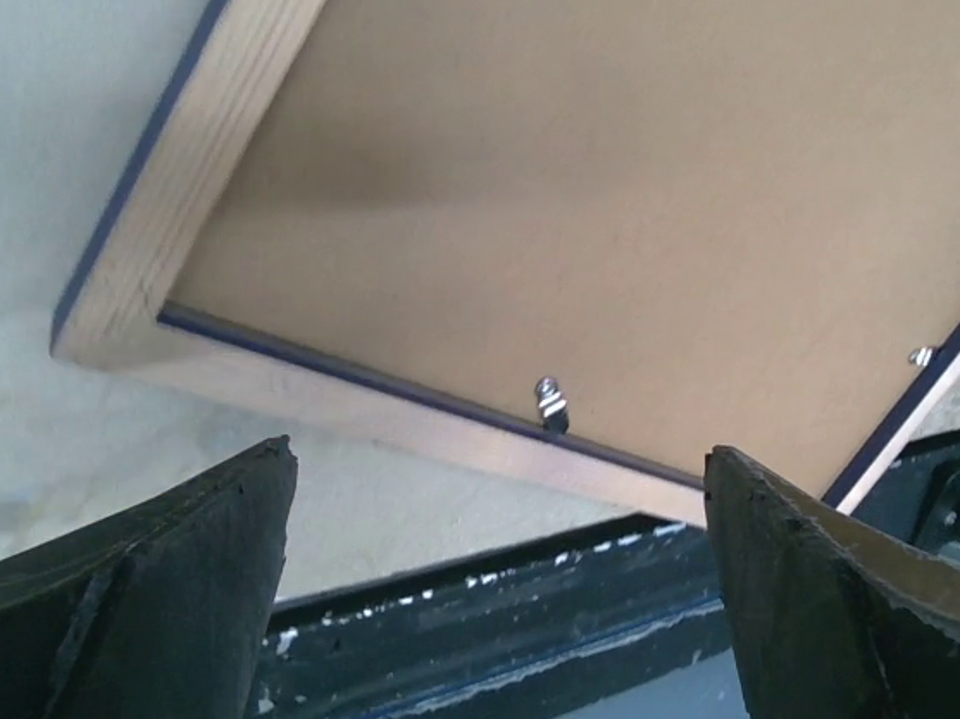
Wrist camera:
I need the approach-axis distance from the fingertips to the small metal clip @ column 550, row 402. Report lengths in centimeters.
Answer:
Approximately 7.0 cm
